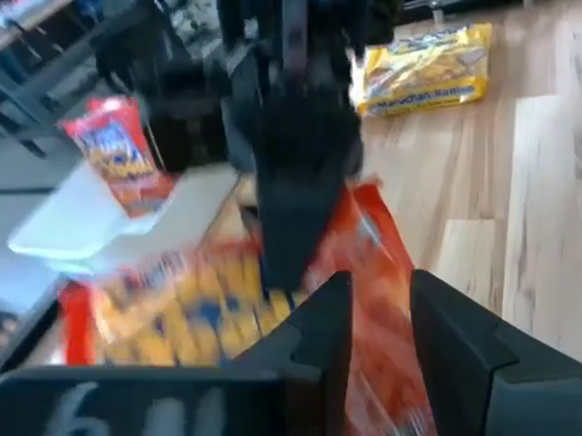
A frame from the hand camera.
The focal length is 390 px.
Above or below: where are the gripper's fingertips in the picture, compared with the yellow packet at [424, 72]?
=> below
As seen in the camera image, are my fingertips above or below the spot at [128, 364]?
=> above
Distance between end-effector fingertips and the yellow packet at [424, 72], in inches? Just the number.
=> 12.9
